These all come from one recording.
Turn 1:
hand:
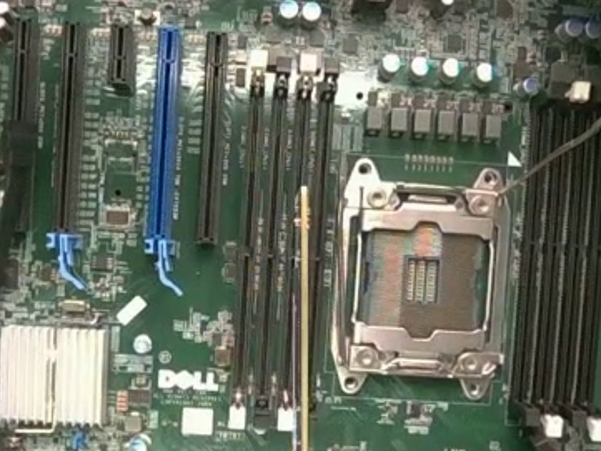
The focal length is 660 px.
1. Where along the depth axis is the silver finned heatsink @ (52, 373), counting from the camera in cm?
Looking through the camera, the silver finned heatsink @ (52, 373) is about 27.3 centimeters away.
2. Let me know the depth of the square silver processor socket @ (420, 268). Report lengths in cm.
The square silver processor socket @ (420, 268) sits 29.1 centimeters from the camera.
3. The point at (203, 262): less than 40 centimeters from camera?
yes
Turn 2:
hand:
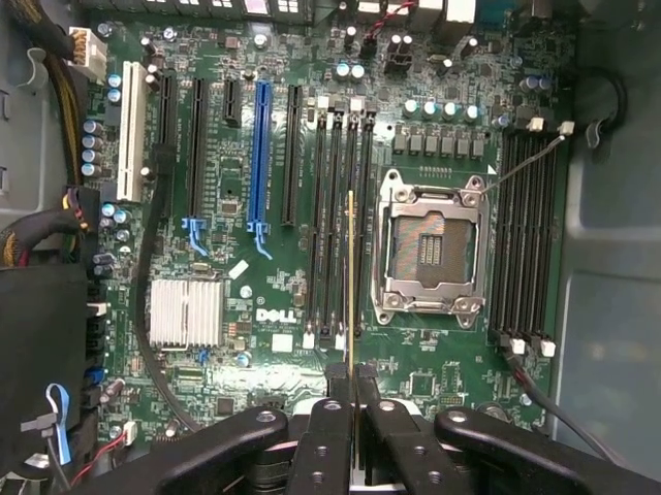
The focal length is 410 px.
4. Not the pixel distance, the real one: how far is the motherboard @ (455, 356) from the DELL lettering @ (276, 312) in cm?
Measured in 3D, the distance from the motherboard @ (455, 356) to the DELL lettering @ (276, 312) is 12.6 centimeters.
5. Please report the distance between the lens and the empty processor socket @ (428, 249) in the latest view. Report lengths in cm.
Seen from the camera, the empty processor socket @ (428, 249) in the latest view lies at a depth of 27.1 centimeters.
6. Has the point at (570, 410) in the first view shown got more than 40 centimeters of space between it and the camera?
no
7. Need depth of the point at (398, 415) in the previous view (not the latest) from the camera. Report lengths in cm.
The point at (398, 415) in the previous view (not the latest) is at a depth of 28.9 centimeters.
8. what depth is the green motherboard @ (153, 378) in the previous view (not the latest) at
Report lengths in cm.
The picture puts the green motherboard @ (153, 378) in the previous view (not the latest) at a depth of 28.2 centimeters.
